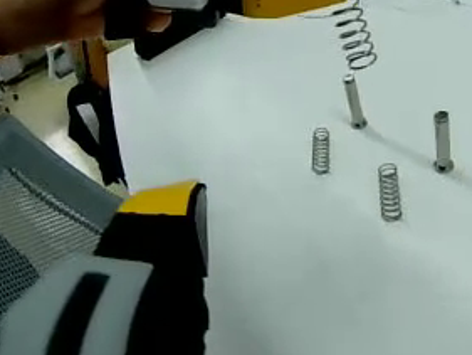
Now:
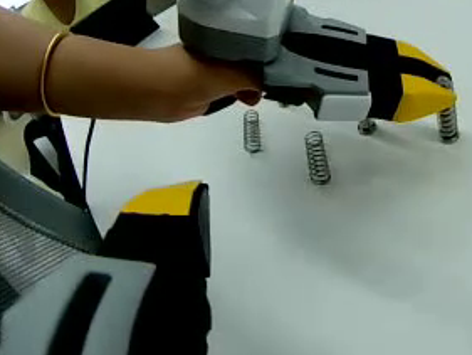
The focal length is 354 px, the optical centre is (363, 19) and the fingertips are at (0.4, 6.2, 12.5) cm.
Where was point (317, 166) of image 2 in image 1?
[389, 199]
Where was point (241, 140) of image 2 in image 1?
[308, 157]
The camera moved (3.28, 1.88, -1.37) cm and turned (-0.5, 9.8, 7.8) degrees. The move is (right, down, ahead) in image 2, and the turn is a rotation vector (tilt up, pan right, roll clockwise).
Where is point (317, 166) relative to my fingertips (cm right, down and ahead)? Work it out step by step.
In image 1: (389, 199)
Lens distortion: too large to triangulate
Depth: about 26.2 cm
Right of the camera: about -3.7 cm
Down from the camera: about 11.6 cm
From the fingertips = (right, down, depth) - fingertips = (-3.7, 11.6, 26.2) - (0.4, 6.2, 12.5) = (-4.1, 5.4, 13.7) cm
Between the fingers? no
